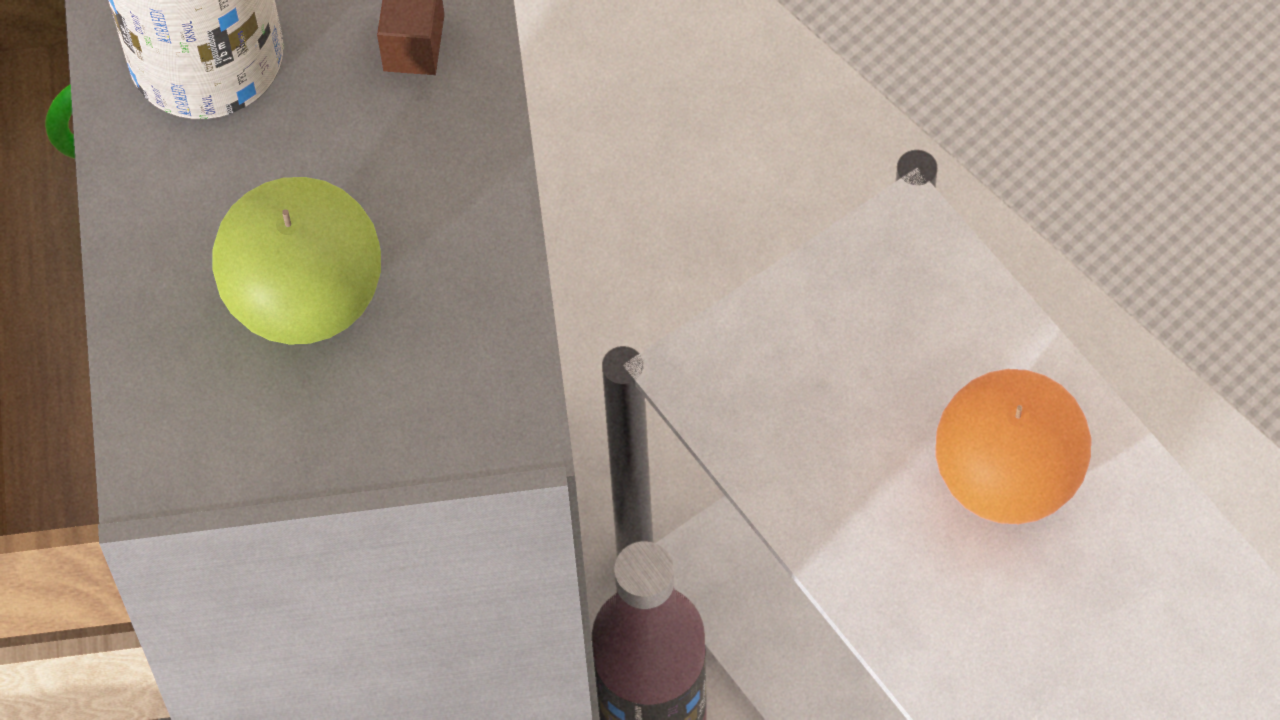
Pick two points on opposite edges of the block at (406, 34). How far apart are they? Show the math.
Real size ≈ 2.6 cm
Edge pixels: (377, 33), (440, 37)
Apparent size = sqrt((440 - 377)^2 + (37 - 33)^2) = 63 px
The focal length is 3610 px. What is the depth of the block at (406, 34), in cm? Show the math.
Distance = focal length * real size / apparent size = 3610 * 2.6 / 63 = 149.0 cm
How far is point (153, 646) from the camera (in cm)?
154.0
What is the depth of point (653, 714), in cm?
193.2
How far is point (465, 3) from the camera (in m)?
1.542
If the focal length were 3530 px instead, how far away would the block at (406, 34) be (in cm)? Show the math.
Distance = focal length * real size / apparent size = 3530 * 2.6 / 63 = 145.7 cm
